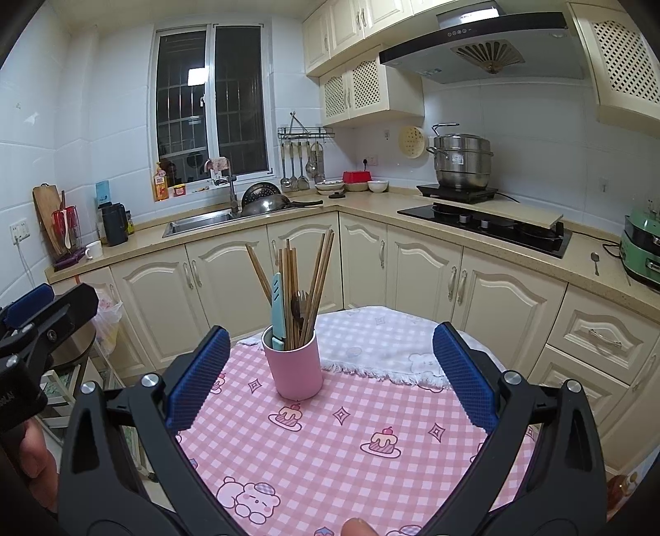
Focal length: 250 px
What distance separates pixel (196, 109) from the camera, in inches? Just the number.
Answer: 55.2
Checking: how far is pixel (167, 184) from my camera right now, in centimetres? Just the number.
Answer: 145.8
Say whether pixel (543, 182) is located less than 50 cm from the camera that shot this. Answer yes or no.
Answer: no
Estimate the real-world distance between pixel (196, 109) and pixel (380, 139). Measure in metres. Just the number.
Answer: 1.386
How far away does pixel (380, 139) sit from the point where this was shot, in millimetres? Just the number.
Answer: 1767
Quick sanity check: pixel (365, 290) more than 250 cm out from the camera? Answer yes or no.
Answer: no
